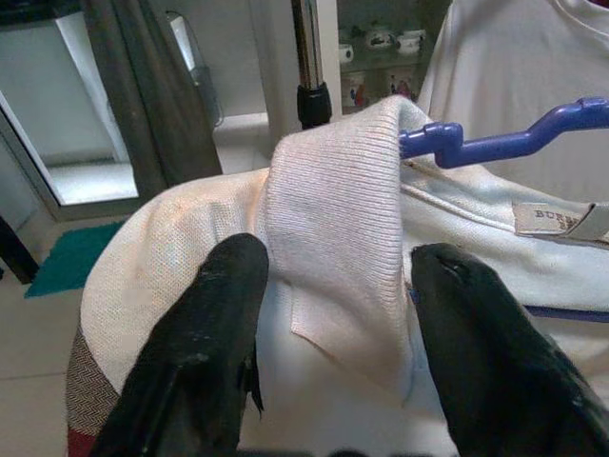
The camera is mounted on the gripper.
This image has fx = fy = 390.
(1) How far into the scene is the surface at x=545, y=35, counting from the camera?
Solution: It's about 39 centimetres away.
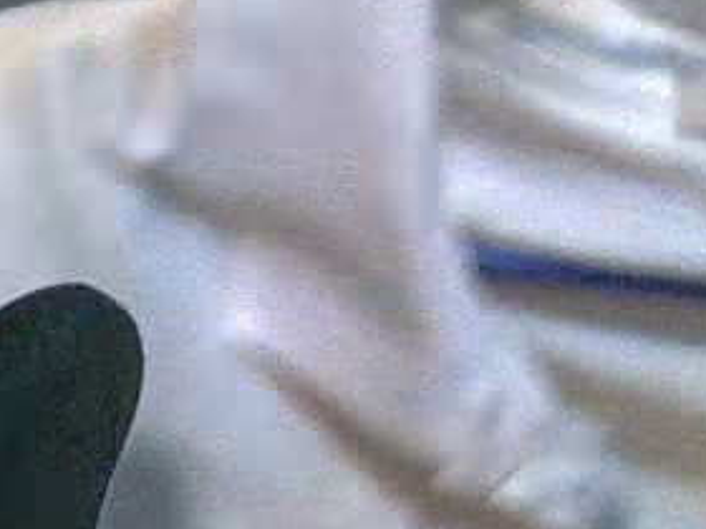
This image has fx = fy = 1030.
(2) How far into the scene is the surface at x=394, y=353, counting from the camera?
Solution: It's about 16 centimetres away.
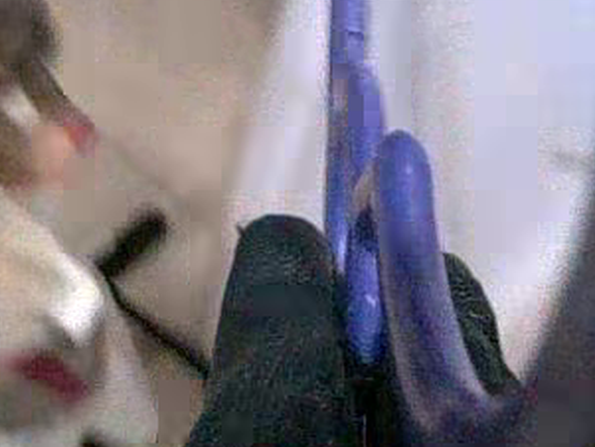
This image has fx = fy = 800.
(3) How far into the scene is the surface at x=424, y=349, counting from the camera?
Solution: It's about 7 centimetres away.
